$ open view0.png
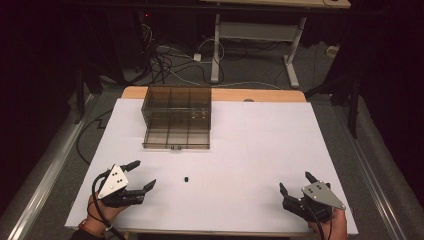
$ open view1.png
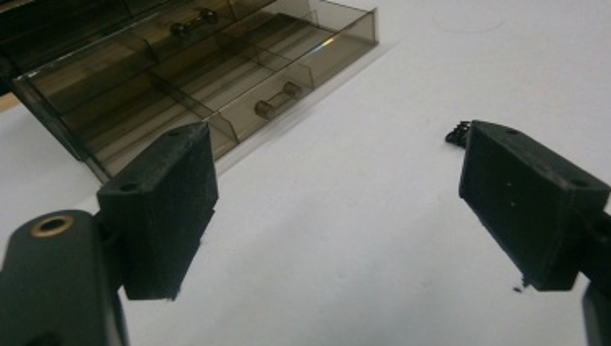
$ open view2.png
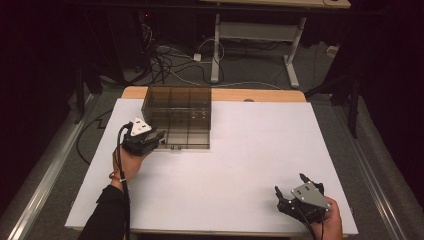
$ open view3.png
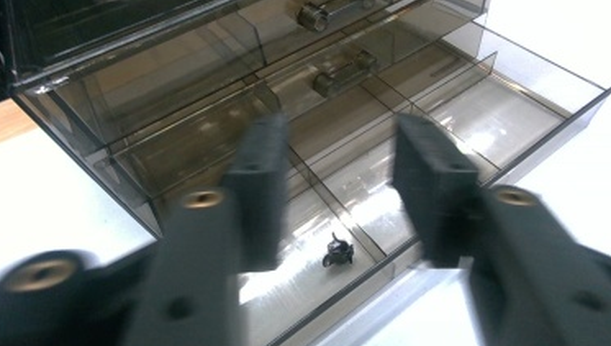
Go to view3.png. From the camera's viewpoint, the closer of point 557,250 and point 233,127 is point 557,250.
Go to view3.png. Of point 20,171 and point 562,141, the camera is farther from point 20,171.
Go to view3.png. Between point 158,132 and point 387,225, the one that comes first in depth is point 158,132.
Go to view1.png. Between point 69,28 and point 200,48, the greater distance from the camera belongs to point 200,48.
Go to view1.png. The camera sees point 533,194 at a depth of 8cm.
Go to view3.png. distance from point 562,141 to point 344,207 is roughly 12cm
